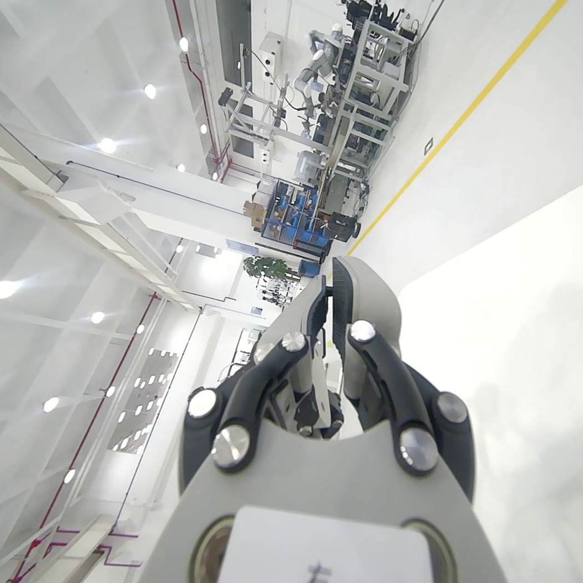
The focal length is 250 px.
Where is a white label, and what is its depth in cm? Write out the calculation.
Location: (273, 545)
Endpoints: (228, 544), (427, 544)
Apparent size = 427 - 228 = 199 px
Actual size: about 3.7 cm
Depth = focal length * actual size / apparent size = 250 * 3.7 / 199 = 4.6 cm
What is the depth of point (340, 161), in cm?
420.2
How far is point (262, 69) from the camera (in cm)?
559.4
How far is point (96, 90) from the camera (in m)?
4.294
